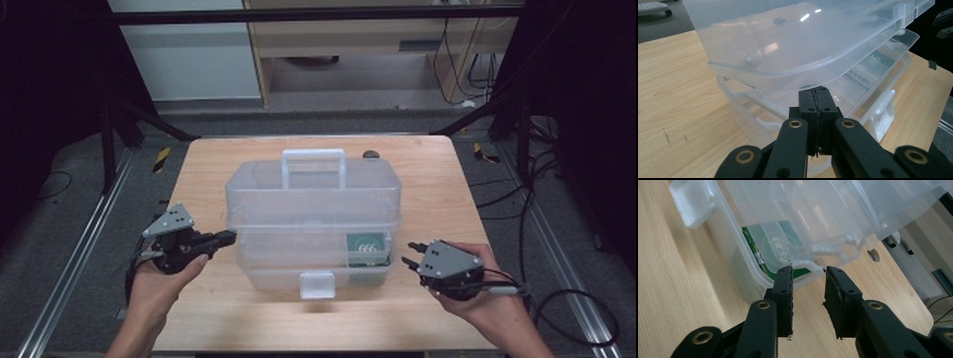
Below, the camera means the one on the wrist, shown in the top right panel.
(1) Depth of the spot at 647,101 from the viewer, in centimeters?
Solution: 28.3 centimeters
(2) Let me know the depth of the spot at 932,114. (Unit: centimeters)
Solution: 34.9 centimeters
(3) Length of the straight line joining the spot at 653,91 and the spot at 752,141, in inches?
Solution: 8.4 inches
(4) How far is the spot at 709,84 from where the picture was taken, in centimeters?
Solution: 32.6 centimeters
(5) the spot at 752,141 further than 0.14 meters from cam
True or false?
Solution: True
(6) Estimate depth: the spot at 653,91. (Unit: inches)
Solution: 11.7 inches
